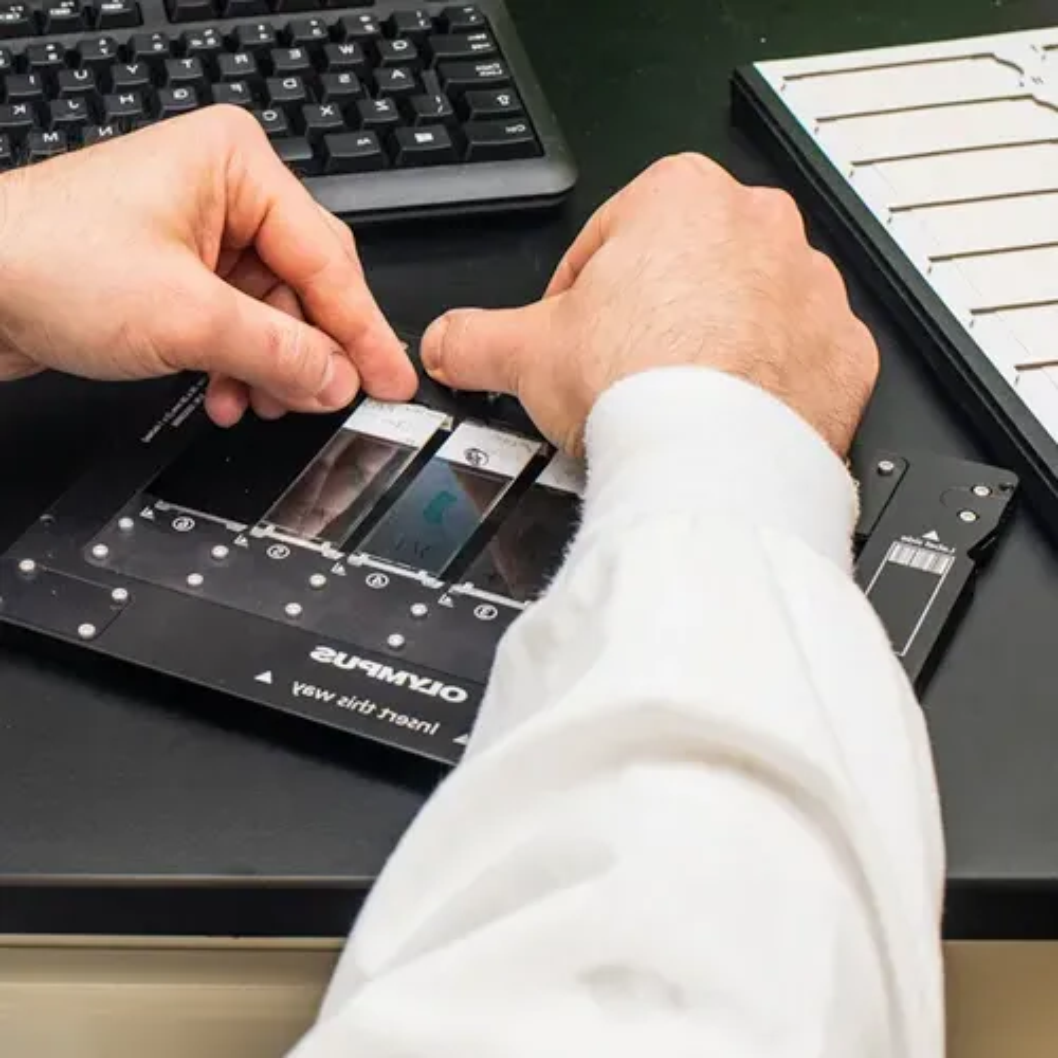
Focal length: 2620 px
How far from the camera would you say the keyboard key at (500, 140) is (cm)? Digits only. 94.4
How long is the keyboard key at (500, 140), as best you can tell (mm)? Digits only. 26
